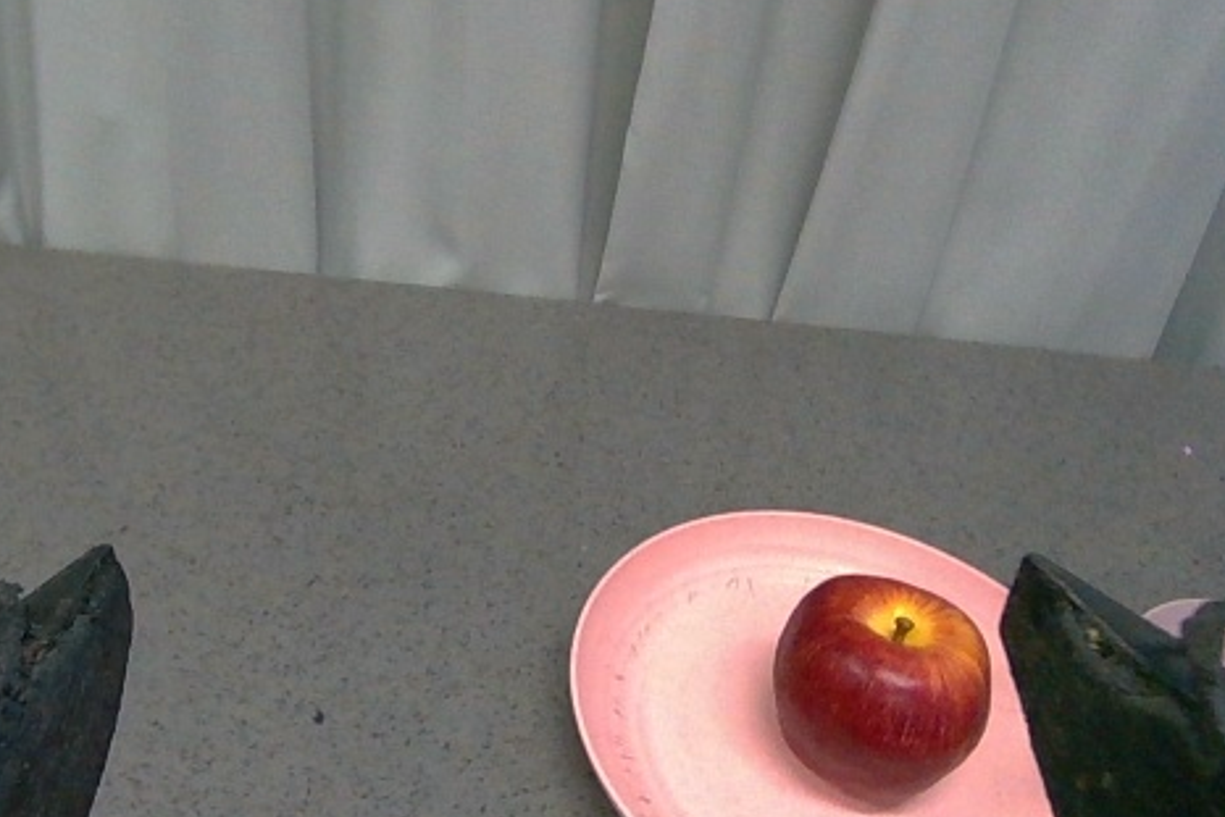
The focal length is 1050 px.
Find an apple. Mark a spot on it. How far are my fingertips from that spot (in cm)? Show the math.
Where the fingertips would meet: pixel (567, 584), depth ~ 10.2 cm
Apple: pixel (879, 665), depth ~ 37.6 cm
Forward = object depth - fingertip depth = 37.6 - 10.2 = 27.4 cm
Right of the fingertips ~ 14.0 cm
Down from the fingertips ~ 7.9 cm
Total distance = sqrt(forward**2 + right**2 + down**2) = sqrt(27.4**2 + 14.0**2 + 7.9**2) = 31.8 cm
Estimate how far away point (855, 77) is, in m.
0.632
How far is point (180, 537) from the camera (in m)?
0.521
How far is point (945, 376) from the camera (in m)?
0.694
